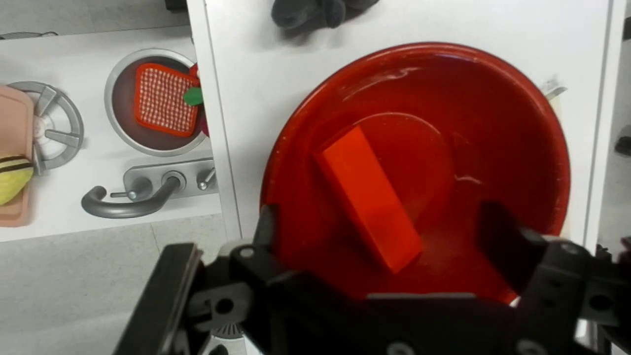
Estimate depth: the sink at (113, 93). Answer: 549 mm
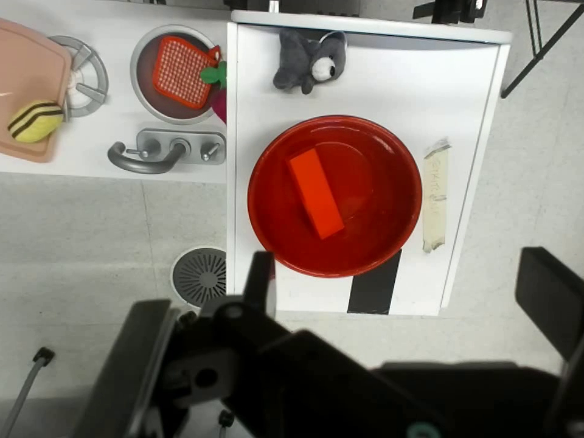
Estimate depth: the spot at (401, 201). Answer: 413 mm
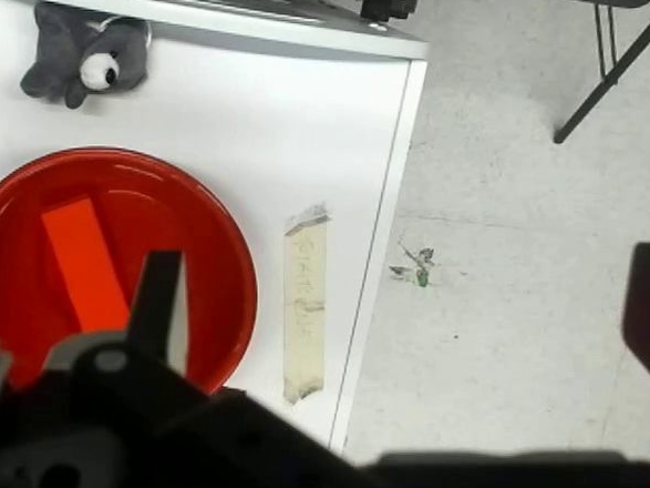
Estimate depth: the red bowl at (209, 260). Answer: 442 mm
